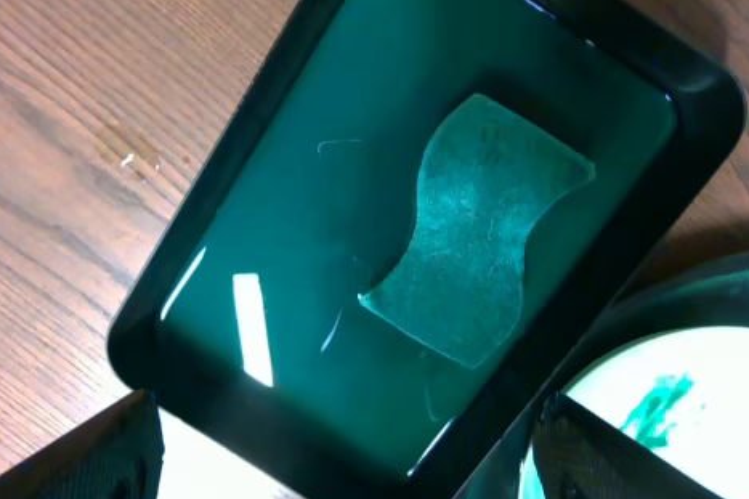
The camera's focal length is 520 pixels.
Am I to the right of the sponge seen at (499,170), meaning I should slide left? Reply YES or NO.

NO.

Along the gripper's pointing direction, would the sponge lie beyond a 400 mm advance? Reply YES or NO.

NO.

